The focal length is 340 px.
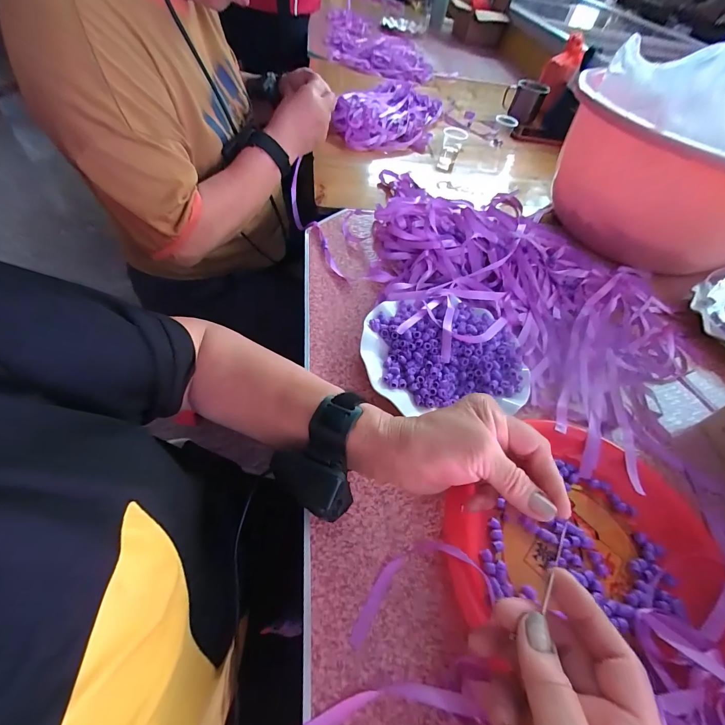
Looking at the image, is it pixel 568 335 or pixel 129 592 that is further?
pixel 568 335

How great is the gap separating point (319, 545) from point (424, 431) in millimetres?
129

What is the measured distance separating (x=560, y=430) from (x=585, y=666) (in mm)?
194

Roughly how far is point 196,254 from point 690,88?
63.2cm

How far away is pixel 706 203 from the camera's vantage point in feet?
1.481

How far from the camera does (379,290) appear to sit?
457 millimetres

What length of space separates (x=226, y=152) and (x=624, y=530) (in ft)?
2.160

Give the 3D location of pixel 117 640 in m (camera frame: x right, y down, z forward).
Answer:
(-0.132, 0.149, 0.184)

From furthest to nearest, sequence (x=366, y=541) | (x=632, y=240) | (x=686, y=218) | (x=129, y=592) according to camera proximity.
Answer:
(x=632, y=240) → (x=686, y=218) → (x=366, y=541) → (x=129, y=592)

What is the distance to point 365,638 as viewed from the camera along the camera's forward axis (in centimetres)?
24.9

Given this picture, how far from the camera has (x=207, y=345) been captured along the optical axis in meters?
0.316

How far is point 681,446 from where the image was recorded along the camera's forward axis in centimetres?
39.0

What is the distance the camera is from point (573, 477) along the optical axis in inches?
13.23

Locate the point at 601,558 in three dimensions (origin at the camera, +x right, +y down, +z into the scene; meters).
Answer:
(0.201, 0.164, 0.298)

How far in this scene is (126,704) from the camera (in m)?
0.180

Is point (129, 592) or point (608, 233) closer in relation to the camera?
point (129, 592)

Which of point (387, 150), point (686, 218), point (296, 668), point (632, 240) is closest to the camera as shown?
point (296, 668)

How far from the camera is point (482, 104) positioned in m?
1.070

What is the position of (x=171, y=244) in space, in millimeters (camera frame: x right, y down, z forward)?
(-247, -153, 429)

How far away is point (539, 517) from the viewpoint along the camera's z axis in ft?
0.768

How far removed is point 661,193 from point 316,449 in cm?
57.3

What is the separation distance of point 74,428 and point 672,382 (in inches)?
24.15

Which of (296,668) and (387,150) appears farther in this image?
(387,150)
